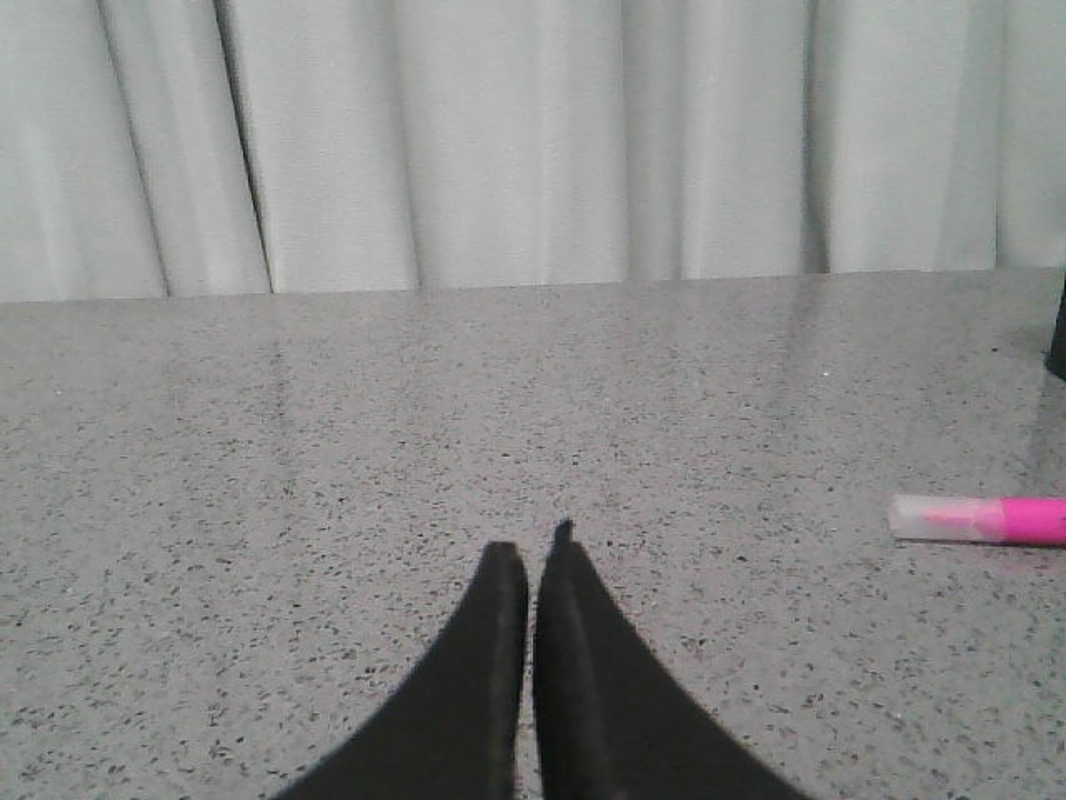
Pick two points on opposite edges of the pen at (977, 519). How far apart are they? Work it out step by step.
True size ≈ 1.4 cm
Edge pixels: (977, 540), (978, 498)
Apparent size = √((978 − 977)² + (540 − 498)²) = 42 px
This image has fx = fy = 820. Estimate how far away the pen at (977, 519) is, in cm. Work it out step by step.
Distance = focal length × true size / apparent size = 820 × 1.4 / 42 = 27.3 cm
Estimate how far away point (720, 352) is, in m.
0.475
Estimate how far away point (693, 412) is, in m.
0.398
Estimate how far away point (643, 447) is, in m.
0.365
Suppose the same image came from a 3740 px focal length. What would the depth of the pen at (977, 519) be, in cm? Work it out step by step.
Distance = focal length × true size / apparent size = 3740 × 1.4 / 42 = 124.7 cm
